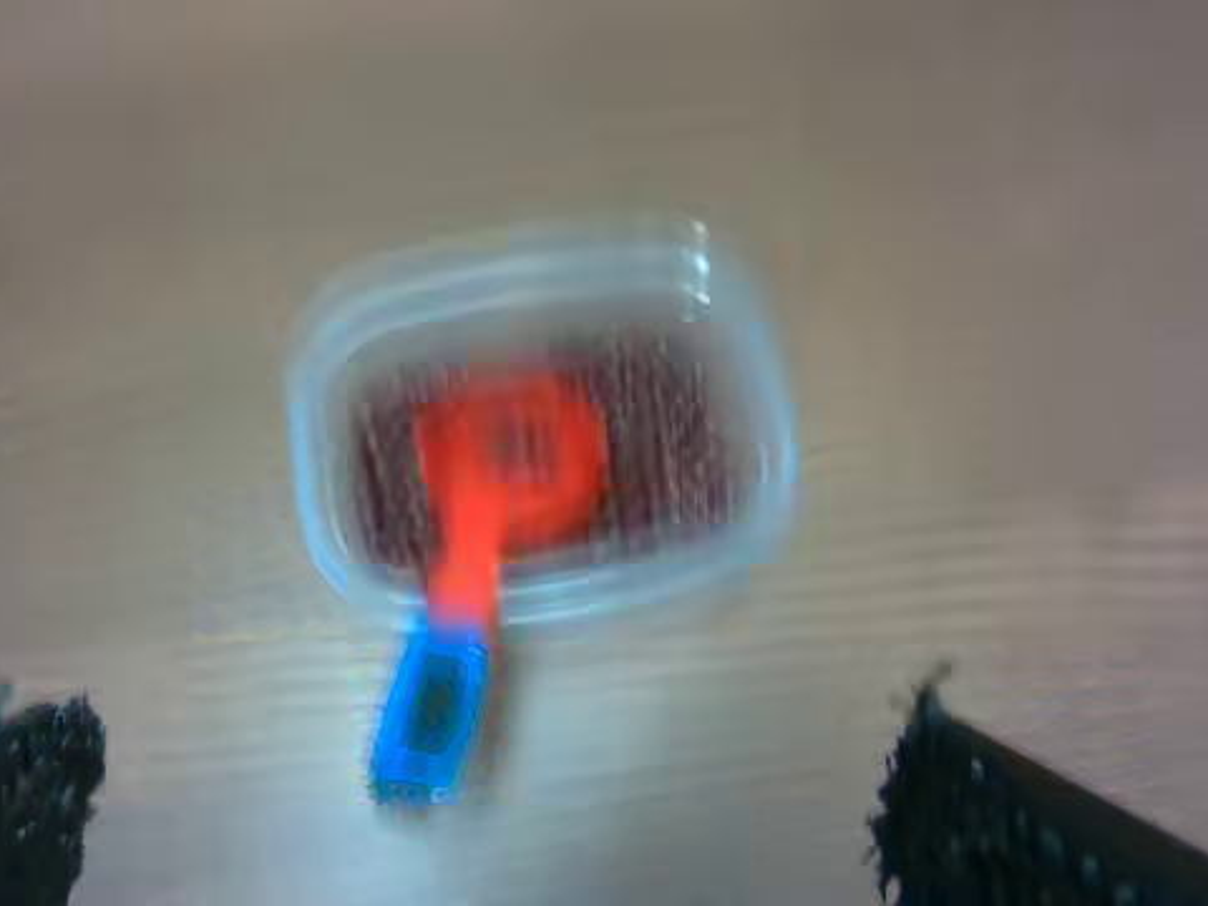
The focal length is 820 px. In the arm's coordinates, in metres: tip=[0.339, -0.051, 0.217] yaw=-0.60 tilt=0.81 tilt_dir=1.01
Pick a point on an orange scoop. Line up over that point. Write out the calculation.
Orange scoop: pixel (512, 436)
Spot straight below the gripper: (529, 771)
Gap right in the picture ≈ -0.005 m
Gap up in the picture ≈ 0.113 m
Picture right, in the arm's axes = (cos(yaw), sin(yaw)) = (cos(-0.60), sin(-0.60)) = (0.825, -0.565)
Picture up, in the arm's axes = (-sin(yaw), cos(yaw)) = (0.565, 0.825)
Move = gap right × picture right + gap up × picture up = -0.005 × (0.825, -0.565) + 0.113 × (0.565, 0.825) = (0.060, 0.096) m
Goal = tip + move = (0.339, -0.051) + (0.060, 0.096) = (0.399, 0.045) m
Length of the move = √(0.060² + 0.096²) = 0.113 m
Lined up to begin with (within 0.02 m)? 0.113 ≥ 0.02, so no
